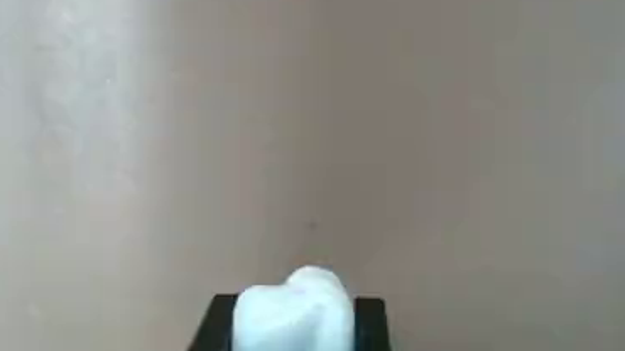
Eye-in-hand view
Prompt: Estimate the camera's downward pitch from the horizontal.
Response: Roughly 65 deg.

